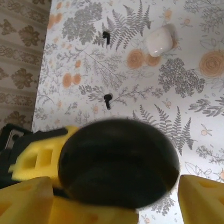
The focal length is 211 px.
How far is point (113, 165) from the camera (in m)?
0.077
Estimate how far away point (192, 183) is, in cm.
8.0
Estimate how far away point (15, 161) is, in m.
0.117
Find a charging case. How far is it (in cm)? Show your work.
Location: (159, 40)
Edge pixels: (147, 48), (171, 35)
Apparent size = sqrt((171 - 147)**2 + (48 - 35)**2) = 27 px
Physical size ~ 4.6 cm
Depth = focal length * physical size / apparent size = 211 * 4.6 / 27 = 35.9 cm
